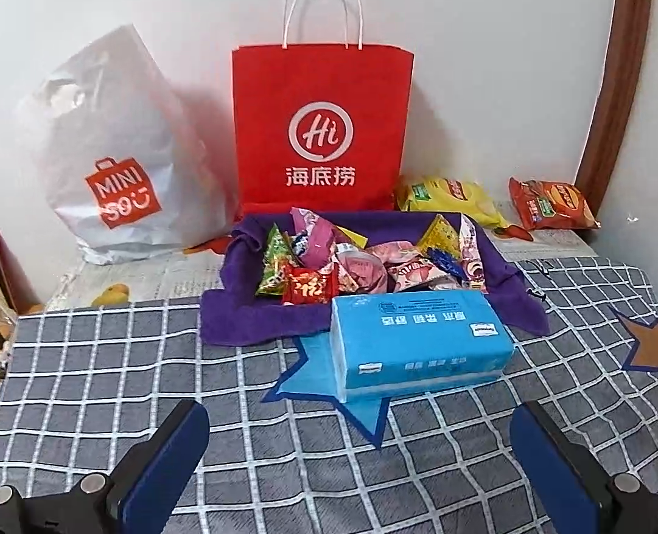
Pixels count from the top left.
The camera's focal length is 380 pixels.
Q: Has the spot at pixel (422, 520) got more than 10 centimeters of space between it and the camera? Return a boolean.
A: true
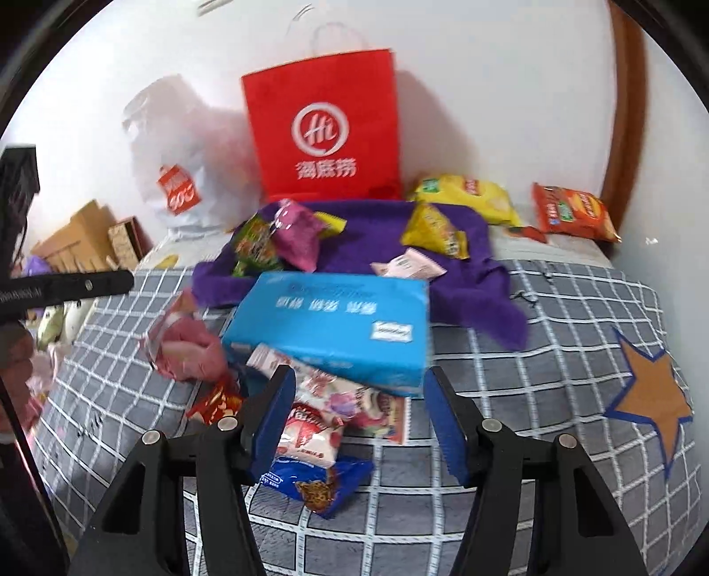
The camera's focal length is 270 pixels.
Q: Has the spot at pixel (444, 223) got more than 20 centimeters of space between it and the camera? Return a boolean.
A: true
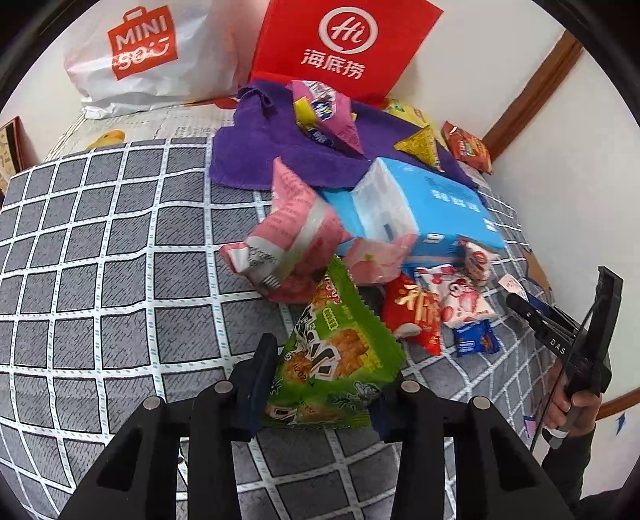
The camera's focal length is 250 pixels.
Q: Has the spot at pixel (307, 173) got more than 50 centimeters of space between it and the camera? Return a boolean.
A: false
